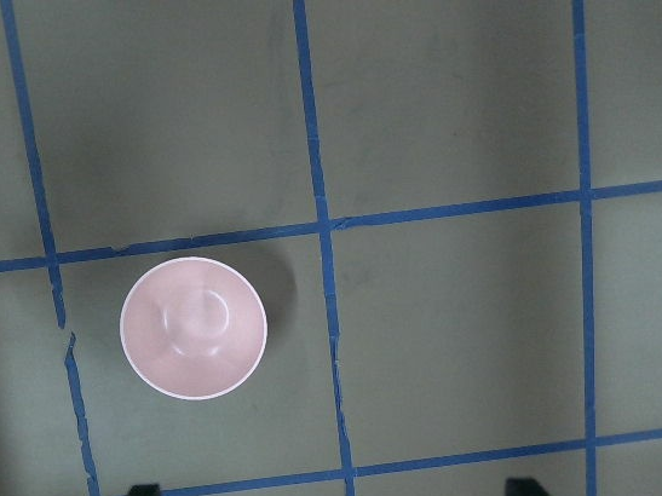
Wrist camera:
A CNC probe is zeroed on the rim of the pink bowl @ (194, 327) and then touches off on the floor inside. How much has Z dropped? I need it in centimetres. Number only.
5
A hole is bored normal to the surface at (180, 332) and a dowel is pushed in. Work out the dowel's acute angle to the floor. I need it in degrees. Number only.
82
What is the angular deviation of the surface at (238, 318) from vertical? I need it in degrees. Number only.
58
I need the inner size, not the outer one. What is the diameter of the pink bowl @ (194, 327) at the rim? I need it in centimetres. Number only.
11
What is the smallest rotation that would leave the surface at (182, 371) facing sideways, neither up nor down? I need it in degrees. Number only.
29
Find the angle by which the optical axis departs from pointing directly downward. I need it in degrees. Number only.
7
